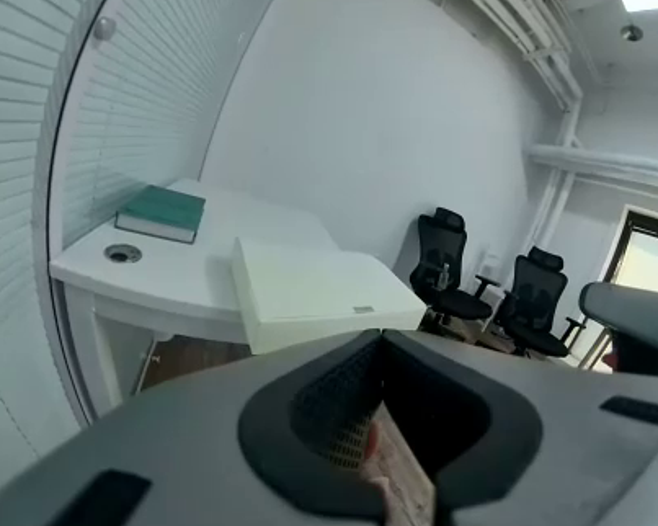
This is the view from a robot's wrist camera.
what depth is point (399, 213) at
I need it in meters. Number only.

1.858

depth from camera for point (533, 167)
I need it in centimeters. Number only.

203.2

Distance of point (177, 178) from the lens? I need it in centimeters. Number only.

91.6

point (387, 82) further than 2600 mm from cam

No

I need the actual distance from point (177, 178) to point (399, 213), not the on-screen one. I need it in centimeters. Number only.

150.9

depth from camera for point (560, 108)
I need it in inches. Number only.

66.1

